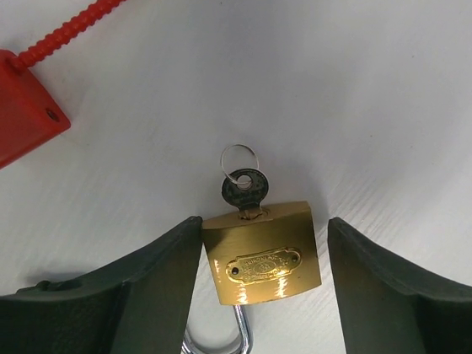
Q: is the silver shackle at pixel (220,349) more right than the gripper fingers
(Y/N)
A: N.
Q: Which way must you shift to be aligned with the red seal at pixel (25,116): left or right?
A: left
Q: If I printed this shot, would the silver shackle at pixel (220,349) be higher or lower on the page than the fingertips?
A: Lower.
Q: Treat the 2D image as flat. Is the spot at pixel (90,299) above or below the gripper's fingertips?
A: Below.
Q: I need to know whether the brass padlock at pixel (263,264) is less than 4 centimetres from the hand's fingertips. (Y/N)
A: Y.
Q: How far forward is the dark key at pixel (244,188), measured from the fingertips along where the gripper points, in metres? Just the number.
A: 0.007
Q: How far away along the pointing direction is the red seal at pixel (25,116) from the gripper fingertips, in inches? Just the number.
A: 0.4
